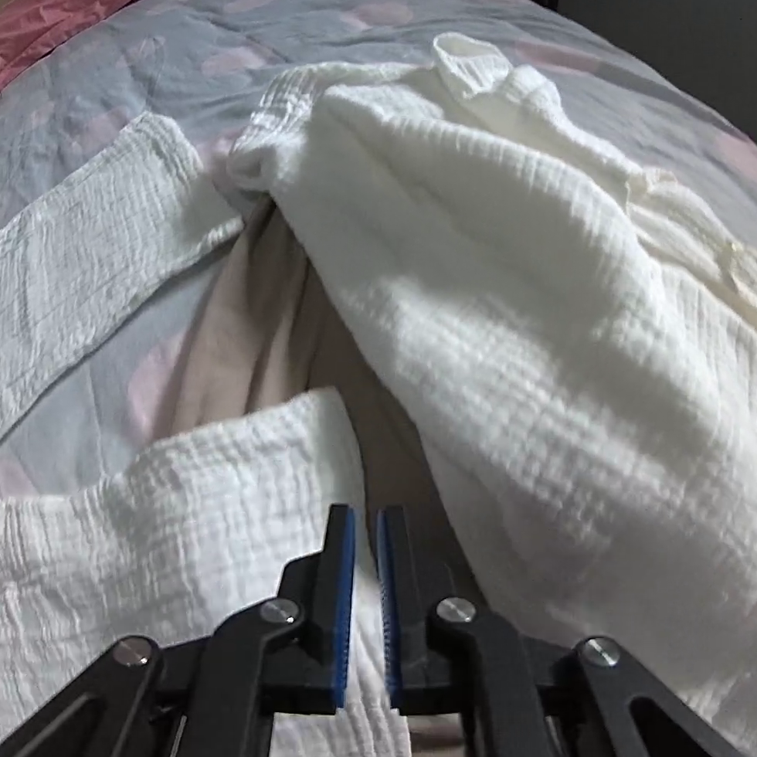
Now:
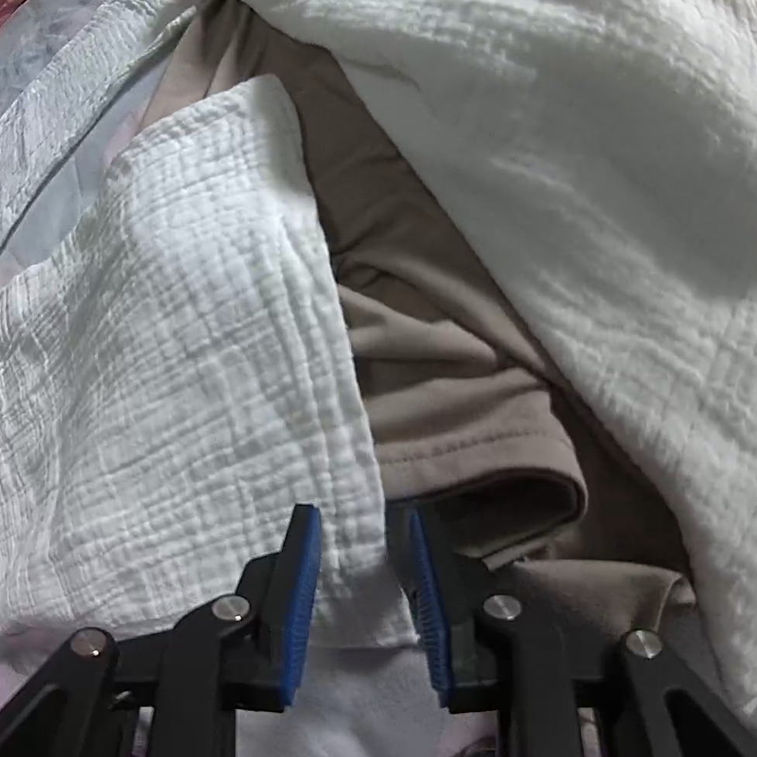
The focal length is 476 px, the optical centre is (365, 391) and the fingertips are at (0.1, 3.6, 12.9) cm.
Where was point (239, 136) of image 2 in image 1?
[305, 492]
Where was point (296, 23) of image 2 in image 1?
[379, 358]
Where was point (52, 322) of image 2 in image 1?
[85, 592]
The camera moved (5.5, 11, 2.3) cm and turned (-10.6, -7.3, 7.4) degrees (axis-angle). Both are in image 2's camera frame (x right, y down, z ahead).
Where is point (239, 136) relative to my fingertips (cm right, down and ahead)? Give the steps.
Match in image 1: (305, 492)
Lens distortion: too large to triangulate
Estimated depth ≈ 16.9 cm
Right of the camera ≈ -5.2 cm
Down from the camera ≈ -10.4 cm
Offset = (right, down, depth) - fingertips = (-5.2, -10.4, 16.9) - (0.1, 3.6, 12.9) = (-5.3, -14.0, 4.0) cm
If I closed now, would that point be between the fingertips? no
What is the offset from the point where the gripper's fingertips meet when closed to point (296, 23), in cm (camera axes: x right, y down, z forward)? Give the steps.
Match in image 1: (379, 358)
Lens distortion: too large to triangulate
Estimated depth ≈ 15.6 cm
Right of the camera ≈ -2.9 cm
Down from the camera ≈ -15.7 cm
Offset = (right, down, depth) - fingertips = (-2.9, -15.7, 15.6) - (0.1, 3.6, 12.9) = (-3.0, -19.3, 2.7) cm
If I closed now, would that point be between the fingertips? no
